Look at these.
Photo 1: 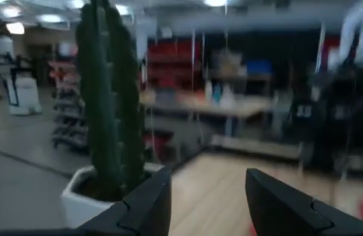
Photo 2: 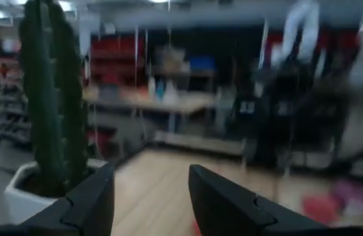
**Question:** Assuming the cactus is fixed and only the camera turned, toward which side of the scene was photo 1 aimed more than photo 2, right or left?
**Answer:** left

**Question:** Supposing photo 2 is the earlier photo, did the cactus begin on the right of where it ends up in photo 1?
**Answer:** no

